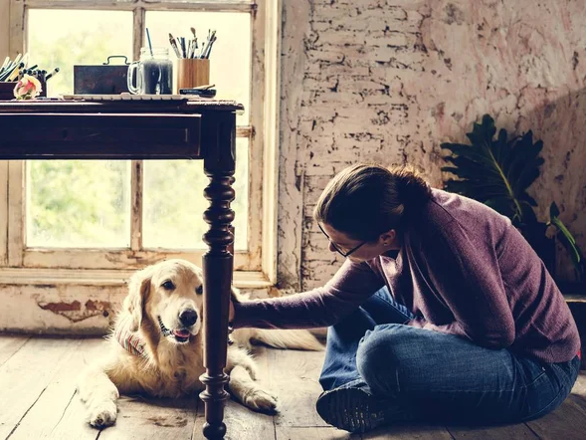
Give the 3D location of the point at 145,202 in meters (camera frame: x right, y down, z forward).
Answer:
(-0.62, -0.07, 3.27)

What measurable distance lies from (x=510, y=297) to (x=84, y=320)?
1833 millimetres

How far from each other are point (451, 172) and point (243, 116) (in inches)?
35.2

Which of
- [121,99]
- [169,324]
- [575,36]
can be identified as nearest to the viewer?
[121,99]

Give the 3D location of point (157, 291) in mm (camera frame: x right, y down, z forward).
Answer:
(-424, 223, 2451)

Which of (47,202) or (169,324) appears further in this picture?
(47,202)

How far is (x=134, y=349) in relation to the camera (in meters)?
2.51

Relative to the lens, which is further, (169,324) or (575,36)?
(575,36)

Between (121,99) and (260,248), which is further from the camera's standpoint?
(260,248)

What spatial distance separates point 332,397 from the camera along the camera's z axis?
213 cm

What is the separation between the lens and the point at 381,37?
311 centimetres

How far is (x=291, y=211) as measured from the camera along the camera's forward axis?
3.18 metres

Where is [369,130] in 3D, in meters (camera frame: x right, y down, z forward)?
(0.31, -0.36, 3.15)

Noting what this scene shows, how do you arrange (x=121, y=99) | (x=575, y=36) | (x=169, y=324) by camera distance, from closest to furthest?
(x=121, y=99), (x=169, y=324), (x=575, y=36)

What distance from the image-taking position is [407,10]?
3.10 metres

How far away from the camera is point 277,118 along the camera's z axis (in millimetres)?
3123

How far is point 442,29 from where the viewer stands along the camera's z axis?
311cm

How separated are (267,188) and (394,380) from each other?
4.39 ft

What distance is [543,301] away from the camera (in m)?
2.18

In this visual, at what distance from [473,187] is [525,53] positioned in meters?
0.59

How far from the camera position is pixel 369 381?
2.16 metres

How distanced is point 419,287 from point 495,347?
10.4 inches

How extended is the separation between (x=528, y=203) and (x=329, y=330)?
1.10 metres
